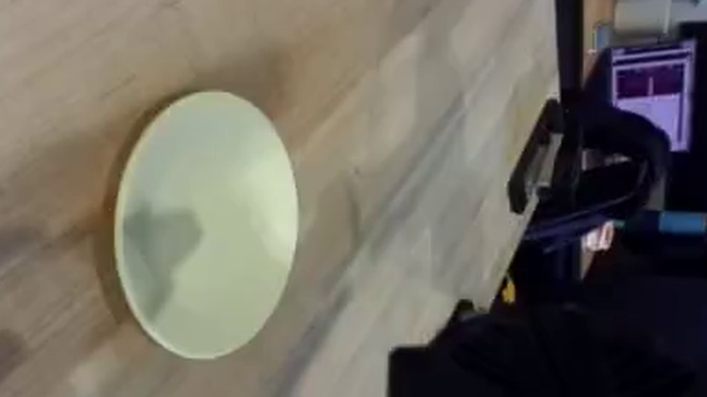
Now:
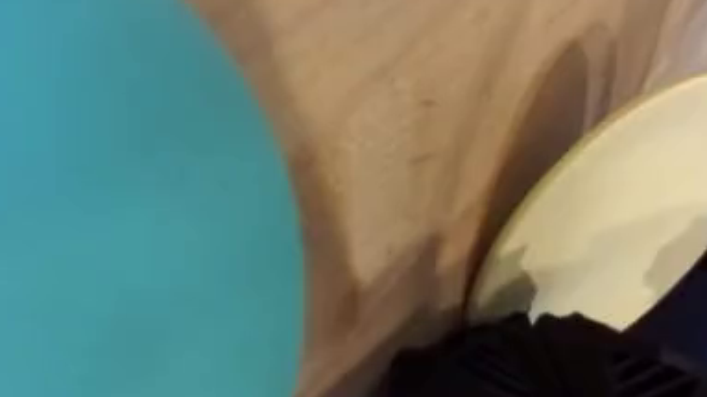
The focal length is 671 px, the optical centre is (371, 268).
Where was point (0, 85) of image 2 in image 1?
out of view
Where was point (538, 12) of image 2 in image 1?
[77, 95]
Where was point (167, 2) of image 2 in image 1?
out of view
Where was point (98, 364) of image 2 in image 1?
out of view
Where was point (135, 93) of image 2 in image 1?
out of view
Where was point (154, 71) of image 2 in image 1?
out of view
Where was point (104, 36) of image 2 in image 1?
out of view
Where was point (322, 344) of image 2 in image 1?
out of view
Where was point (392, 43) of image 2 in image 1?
out of view
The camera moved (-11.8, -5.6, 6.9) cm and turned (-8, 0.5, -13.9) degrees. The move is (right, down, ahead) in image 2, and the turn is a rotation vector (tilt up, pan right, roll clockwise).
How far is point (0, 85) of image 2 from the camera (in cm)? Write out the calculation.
Same point in image 1: out of view, so can't triangulate
Depth by eye: about 4.6 cm
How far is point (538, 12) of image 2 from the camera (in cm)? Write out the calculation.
Same point in image 1: (77, 95)
Lens distortion: small
Without the rotation = (77, 95) rotated by (8, -0.5, 13.9) degrees = (118, -81)
Shift in x = 118 - 538 = -420 px
Pixels from centre = 118 - 371 = -253 px
Depth = (focal length * move right - pixels from centre * move ahead) / shift = (671 * (-11.8) - (-253) * 6.9) / (-420) = (-7917.8 - (-1745.7)) / (-420) = -6172.1 / (-420) = 14.7 cm
